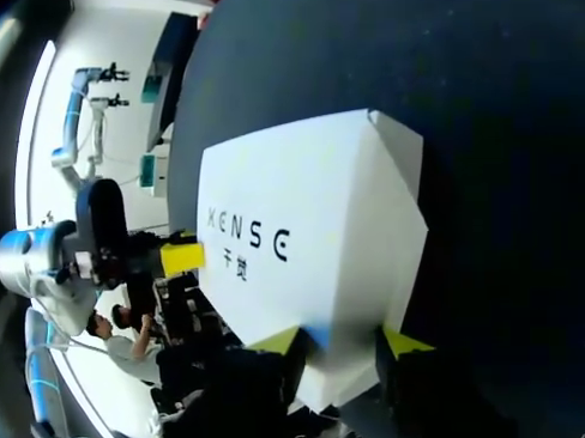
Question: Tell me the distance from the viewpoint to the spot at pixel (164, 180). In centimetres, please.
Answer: 252.2 centimetres.

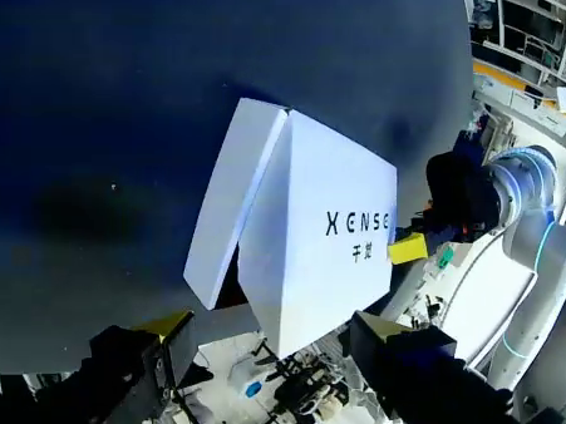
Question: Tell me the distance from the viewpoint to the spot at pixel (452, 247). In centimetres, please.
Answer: 372.1 centimetres.

